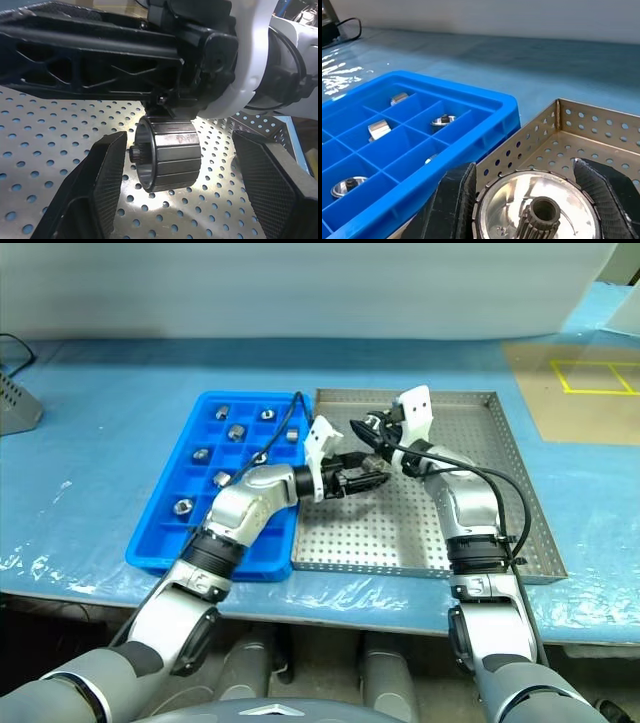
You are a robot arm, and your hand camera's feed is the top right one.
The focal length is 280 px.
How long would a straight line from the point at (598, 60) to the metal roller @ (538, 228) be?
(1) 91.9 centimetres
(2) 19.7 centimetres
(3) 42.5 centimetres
3

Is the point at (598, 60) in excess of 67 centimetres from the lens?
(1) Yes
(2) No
2

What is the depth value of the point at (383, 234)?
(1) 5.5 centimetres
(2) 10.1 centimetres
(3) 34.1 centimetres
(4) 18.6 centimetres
4

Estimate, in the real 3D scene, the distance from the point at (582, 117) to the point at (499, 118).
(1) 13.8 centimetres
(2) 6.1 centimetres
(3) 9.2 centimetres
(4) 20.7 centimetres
3

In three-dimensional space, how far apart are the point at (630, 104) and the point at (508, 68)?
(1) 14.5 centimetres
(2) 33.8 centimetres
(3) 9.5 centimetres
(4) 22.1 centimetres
4

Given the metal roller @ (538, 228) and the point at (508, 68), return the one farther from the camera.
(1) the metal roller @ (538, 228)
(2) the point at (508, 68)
2

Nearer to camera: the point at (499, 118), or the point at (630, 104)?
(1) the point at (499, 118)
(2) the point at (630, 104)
1

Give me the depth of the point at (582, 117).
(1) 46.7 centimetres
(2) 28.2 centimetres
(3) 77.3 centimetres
2

